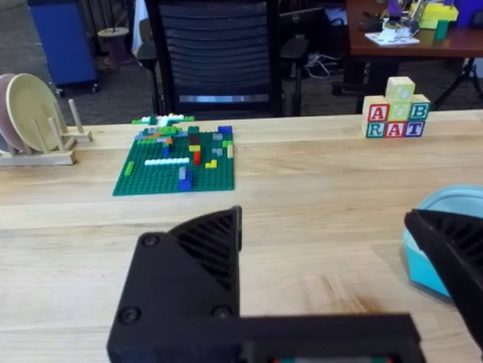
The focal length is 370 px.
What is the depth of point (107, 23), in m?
3.61
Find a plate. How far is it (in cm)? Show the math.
Pixel: (30, 97)
Endpoints: (29, 75), (34, 149)
Apparent span = √((34 - 29)² + (149 - 75)²) = 74 px
Actual span ≈ 11.2 cm
Depth = focal length × actual span / apparent span = 370 × 11.2 / 74 = 56.0 cm
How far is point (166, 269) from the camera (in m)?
0.12
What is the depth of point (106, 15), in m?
3.57
